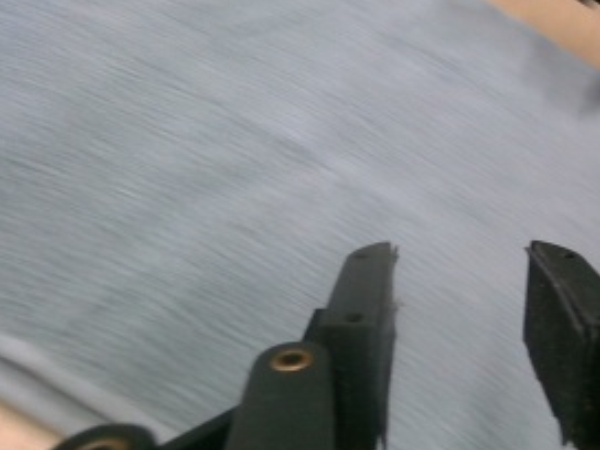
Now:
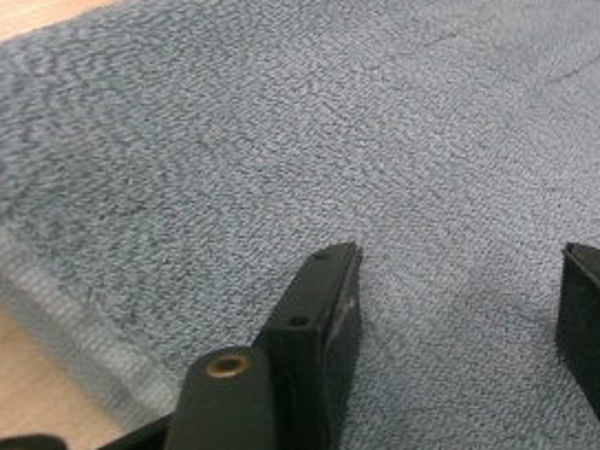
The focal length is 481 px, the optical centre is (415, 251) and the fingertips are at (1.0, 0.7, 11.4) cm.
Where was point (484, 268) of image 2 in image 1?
[263, 216]
